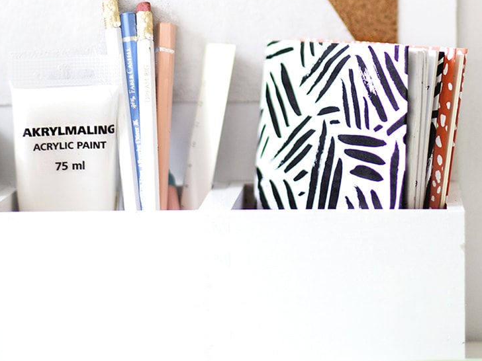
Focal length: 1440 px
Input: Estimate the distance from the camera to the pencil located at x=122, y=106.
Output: 72.0 cm
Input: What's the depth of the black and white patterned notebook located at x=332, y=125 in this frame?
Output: 68.0 cm
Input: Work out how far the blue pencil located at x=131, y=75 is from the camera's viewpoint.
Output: 72.0 cm
